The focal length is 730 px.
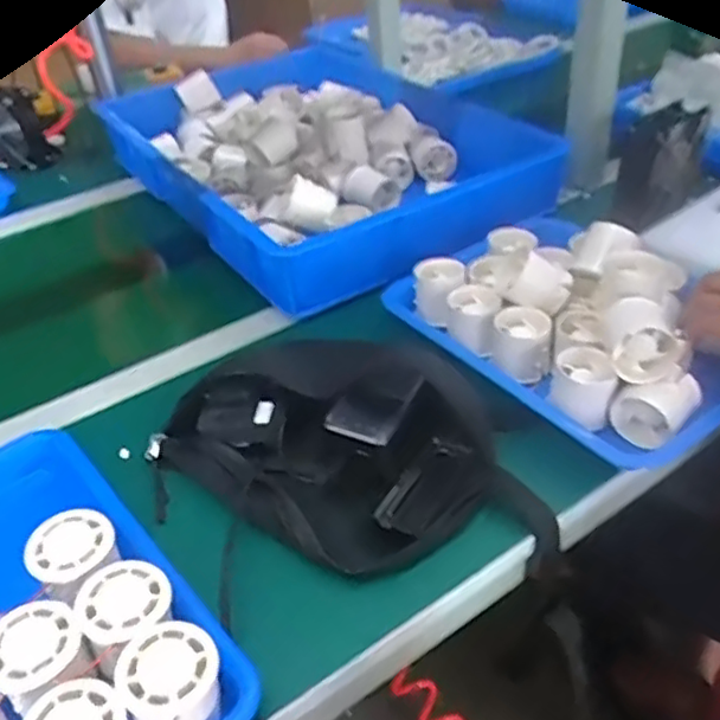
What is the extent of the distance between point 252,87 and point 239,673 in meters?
1.06

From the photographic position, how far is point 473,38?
58.45 inches

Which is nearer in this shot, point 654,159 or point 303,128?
point 654,159

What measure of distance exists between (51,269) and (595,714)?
1.37 m

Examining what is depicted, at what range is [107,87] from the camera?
1166 millimetres

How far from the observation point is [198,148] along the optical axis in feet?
3.54

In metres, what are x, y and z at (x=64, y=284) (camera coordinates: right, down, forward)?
(-0.663, -0.169, 1.630)

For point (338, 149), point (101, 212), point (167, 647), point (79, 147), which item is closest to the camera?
point (167, 647)

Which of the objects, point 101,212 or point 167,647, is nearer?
point 167,647

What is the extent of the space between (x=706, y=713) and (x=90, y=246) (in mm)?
1403

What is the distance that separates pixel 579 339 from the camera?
2.174 feet

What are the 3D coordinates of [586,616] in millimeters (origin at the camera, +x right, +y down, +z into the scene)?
(335, 379, 1073)

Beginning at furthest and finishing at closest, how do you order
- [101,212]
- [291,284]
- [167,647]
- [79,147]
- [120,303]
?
[120,303], [101,212], [79,147], [291,284], [167,647]

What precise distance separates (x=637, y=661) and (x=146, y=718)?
34.20 inches

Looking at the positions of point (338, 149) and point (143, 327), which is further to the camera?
point (143, 327)

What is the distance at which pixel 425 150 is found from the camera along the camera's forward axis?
1.00 metres

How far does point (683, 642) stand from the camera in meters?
1.03

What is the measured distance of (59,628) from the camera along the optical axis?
44.9 centimetres

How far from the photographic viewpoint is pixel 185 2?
1528 millimetres

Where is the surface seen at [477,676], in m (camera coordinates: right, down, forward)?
(0.188, 0.506, 1.161)

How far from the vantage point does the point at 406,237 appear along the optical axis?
807 mm

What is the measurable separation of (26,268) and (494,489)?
4.533 feet

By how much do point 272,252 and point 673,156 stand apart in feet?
1.67
